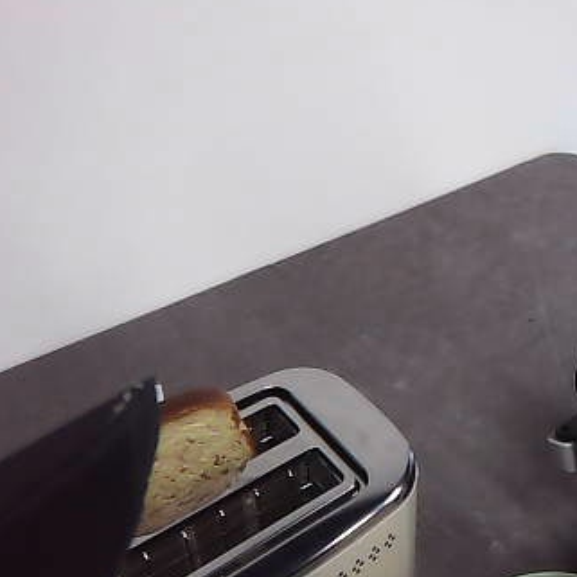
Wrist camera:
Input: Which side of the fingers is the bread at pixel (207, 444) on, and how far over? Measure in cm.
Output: left 12.2
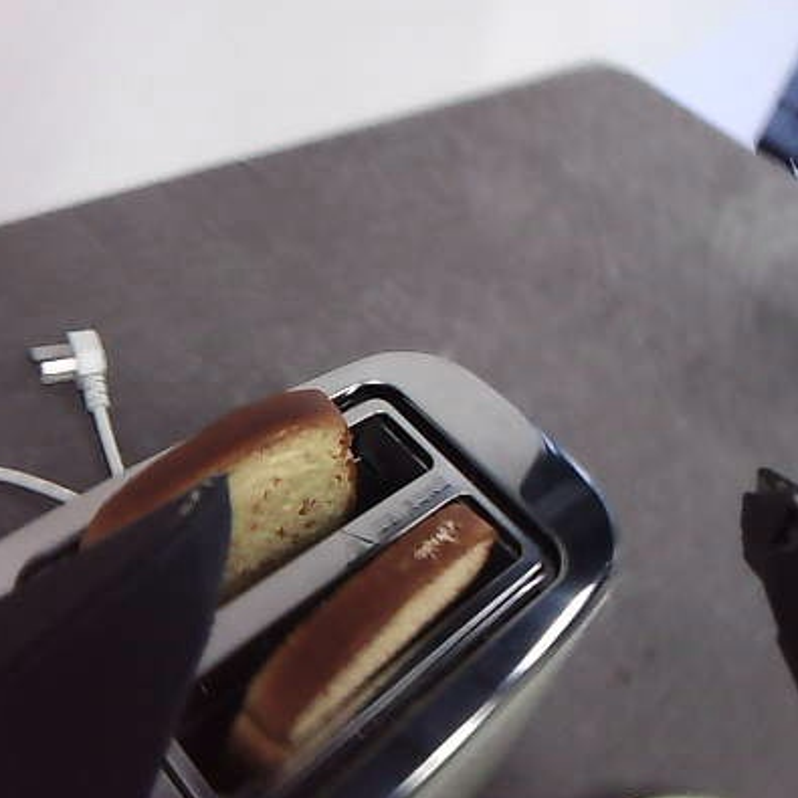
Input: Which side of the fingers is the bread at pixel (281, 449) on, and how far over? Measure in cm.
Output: left 7.6
